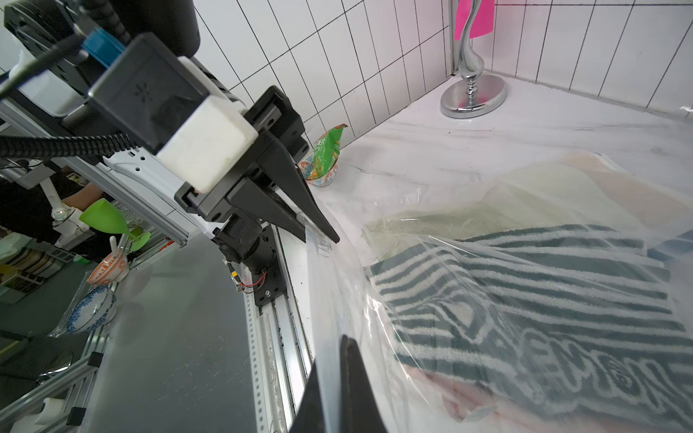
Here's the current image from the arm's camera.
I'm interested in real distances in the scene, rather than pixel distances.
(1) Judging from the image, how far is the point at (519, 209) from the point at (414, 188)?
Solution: About 194 millimetres, straight-line.
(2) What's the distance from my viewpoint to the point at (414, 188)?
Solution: It's about 539 millimetres away.
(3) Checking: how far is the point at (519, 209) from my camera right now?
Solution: It's about 416 millimetres away.
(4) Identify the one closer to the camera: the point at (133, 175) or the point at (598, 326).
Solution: That's the point at (598, 326).
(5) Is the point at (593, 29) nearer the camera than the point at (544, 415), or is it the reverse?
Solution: The point at (544, 415) is closest.
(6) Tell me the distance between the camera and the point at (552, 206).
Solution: The point at (552, 206) sits about 398 millimetres away.
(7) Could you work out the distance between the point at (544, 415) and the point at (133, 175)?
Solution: approx 620 millimetres
